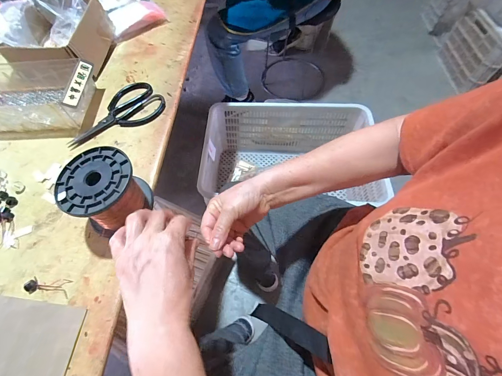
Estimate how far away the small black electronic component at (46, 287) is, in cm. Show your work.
Edge pixels: (23, 287), (67, 292)
Real size ≈ 5.8 cm
Size in pixels = sqrt((67 - 23)^2 + (292 - 287)^2) = 44 px
Focal length ≈ 260 px
Depth = focal length * real size / size in pixels = 260 * 5.8 / 44 = 34.3 cm
